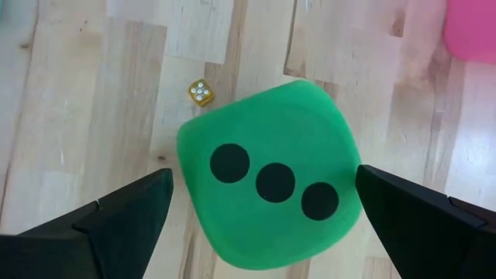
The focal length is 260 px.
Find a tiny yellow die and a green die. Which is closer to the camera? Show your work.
Tiny yellow die: at (200, 92), depth ≈ 17.2 cm
Green die: at (269, 158), depth ≈ 10.4 cm
Compare the depths: 10.4 < 17.2
Closer to the camera: green die
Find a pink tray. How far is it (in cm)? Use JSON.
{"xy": [470, 15], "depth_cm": 19.5}
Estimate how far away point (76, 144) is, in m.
0.179
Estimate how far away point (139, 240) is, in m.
0.081
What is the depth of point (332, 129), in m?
0.106
